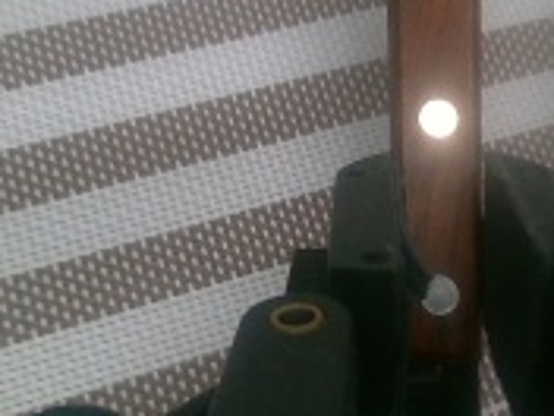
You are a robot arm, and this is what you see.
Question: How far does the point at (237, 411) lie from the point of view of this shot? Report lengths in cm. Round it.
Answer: ~6 centimetres

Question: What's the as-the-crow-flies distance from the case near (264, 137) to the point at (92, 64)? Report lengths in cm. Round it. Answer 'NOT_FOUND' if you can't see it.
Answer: NOT_FOUND

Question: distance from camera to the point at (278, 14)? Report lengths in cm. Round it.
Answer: ~14 centimetres

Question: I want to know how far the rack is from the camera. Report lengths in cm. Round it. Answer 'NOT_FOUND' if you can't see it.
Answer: NOT_FOUND

